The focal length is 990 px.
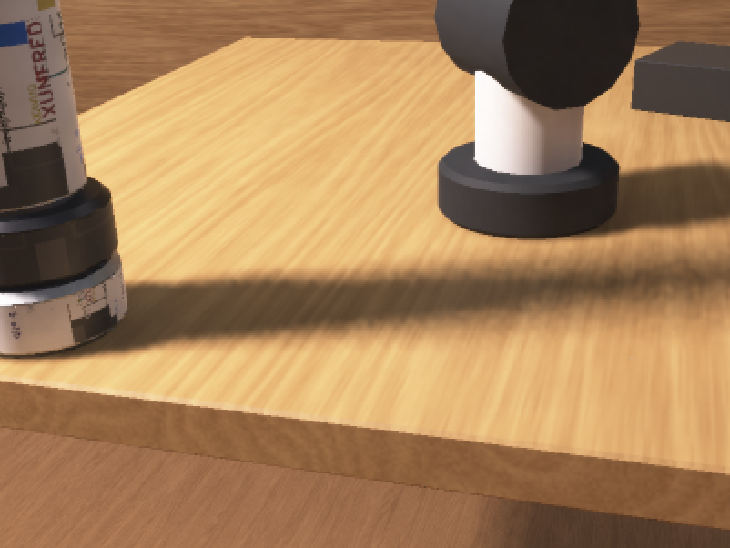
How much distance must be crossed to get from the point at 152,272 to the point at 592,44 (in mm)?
289

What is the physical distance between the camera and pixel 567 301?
1.721ft

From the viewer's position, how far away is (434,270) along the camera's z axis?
0.569m

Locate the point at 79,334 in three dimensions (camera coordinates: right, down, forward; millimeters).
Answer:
(-141, 30, 489)

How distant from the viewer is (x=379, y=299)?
0.535 m

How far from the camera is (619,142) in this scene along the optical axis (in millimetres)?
792

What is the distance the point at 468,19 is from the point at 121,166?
1.057 ft

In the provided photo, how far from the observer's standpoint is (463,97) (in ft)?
3.117

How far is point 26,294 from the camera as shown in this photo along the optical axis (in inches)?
18.66

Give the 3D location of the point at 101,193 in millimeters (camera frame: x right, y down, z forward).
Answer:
(-132, -40, 498)

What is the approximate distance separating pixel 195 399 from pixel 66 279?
0.311 ft

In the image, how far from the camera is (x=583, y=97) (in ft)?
1.918

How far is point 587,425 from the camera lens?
1.355 ft

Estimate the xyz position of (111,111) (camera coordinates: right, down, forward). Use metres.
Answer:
(-0.240, -0.154, 0.944)

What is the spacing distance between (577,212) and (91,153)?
0.418 meters

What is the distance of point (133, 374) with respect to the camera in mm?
469
